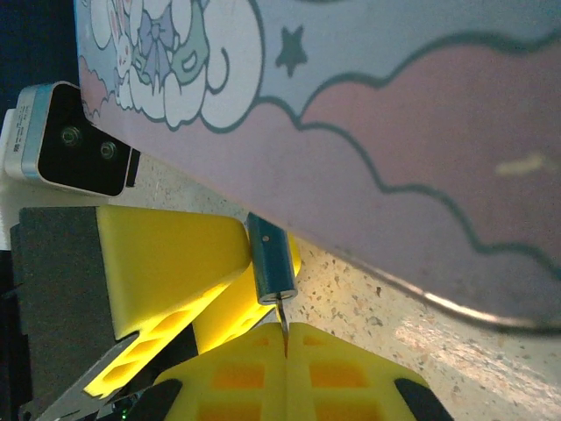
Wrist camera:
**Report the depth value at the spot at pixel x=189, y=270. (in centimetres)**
approx. 8.7 centimetres

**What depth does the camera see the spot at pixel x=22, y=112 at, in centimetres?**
approx. 14.5 centimetres

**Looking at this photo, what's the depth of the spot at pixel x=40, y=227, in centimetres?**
approx. 9.1 centimetres

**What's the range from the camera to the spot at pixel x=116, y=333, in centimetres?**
approx. 7.7 centimetres

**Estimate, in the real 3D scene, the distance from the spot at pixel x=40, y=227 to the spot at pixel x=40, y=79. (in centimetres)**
approx. 59.5 centimetres

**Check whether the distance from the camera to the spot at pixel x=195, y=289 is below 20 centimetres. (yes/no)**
yes

